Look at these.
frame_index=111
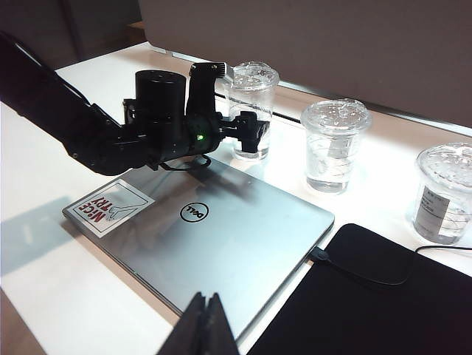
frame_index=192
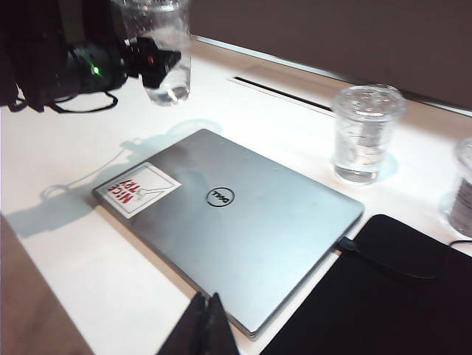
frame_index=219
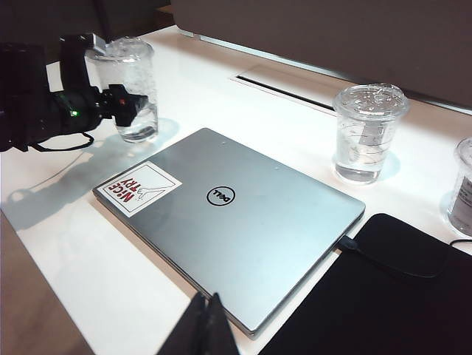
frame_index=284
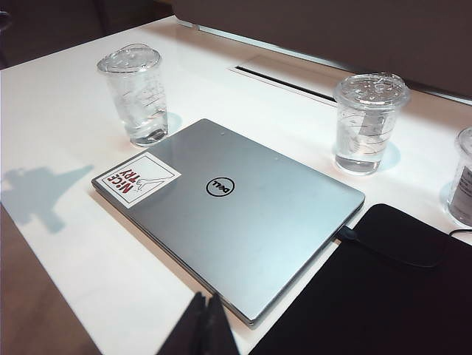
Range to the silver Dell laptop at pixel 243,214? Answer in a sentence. Relative to the camera, the silver Dell laptop at pixel 243,214 sits at a depth of 42.8 cm.
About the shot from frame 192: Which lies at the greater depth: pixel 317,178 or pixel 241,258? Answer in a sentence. Of pixel 317,178 and pixel 241,258, the one sitting further away is pixel 317,178.
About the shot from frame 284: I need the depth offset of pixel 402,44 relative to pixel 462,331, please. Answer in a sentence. Relative to the camera, pixel 402,44 is deeper than pixel 462,331 by 34.6 cm.
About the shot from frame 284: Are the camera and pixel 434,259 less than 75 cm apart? Yes.
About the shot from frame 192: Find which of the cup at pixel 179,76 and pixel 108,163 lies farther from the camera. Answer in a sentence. Depth comparison of the cup at pixel 179,76 and pixel 108,163: the farther is pixel 108,163.
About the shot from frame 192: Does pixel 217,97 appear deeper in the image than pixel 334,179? Yes.
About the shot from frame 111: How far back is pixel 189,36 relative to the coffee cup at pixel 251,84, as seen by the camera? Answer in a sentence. With the coffee cup at pixel 251,84 set to zero depth, pixel 189,36 sits at 47.7 cm.
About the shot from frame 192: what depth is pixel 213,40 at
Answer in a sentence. The camera depth at pixel 213,40 is 104.0 cm.
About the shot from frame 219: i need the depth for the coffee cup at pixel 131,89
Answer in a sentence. Along the camera's viewing axis, the coffee cup at pixel 131,89 is 50.5 cm out.
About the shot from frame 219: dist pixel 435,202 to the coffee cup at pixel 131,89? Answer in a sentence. The distance of pixel 435,202 from the coffee cup at pixel 131,89 is about 46.7 cm.
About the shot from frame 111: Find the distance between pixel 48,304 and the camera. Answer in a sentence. The distance between the lens and pixel 48,304 is 38.6 cm.
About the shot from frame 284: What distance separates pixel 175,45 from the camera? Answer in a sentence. From where the picture was taken, pixel 175,45 is about 99.0 cm away.
